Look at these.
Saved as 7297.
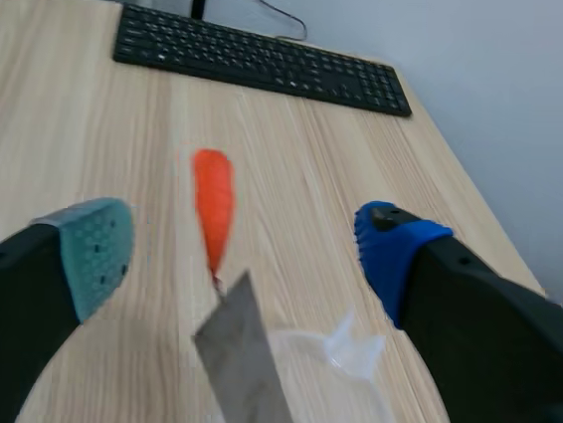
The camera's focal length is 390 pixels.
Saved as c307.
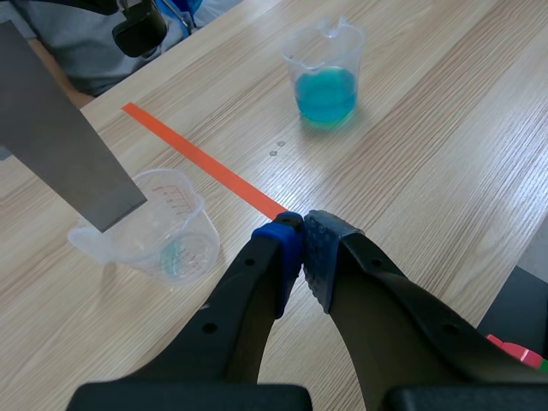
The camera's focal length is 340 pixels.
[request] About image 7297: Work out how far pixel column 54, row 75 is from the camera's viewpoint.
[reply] 16.0 in
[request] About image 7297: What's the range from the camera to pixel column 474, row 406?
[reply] 3.2 in
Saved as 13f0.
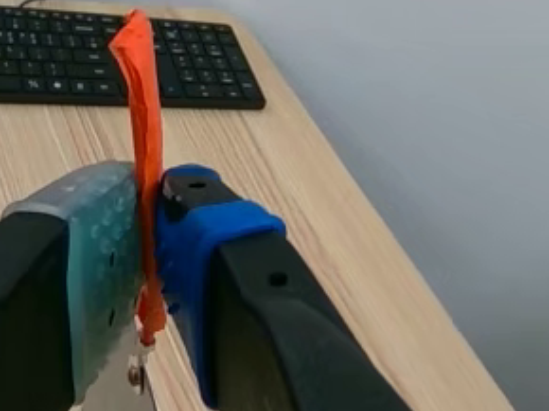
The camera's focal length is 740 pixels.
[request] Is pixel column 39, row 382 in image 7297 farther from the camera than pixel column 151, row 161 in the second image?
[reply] No
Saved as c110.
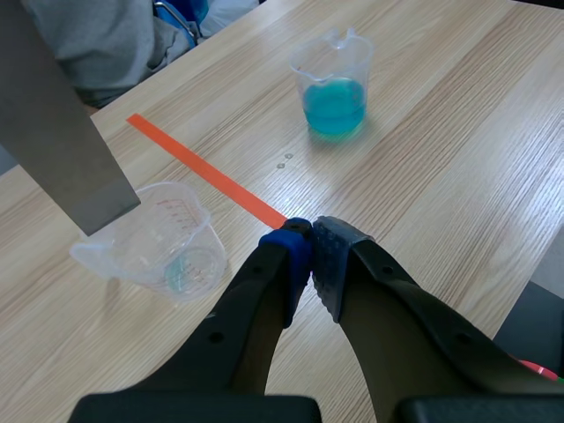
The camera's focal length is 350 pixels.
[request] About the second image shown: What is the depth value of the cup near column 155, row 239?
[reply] 14.5 in
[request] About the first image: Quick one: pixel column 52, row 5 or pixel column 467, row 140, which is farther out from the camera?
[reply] Pixel column 467, row 140
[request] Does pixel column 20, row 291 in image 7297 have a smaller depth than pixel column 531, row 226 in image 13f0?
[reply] Yes
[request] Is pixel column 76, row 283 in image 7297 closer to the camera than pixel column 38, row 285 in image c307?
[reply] Yes
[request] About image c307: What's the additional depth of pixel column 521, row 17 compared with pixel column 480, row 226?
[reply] 6.4 in
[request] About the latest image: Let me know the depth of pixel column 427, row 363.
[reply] 2.2 in
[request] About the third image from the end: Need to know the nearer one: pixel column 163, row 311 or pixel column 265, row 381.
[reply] Pixel column 265, row 381
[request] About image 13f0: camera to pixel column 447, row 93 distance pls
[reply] 30.5 in
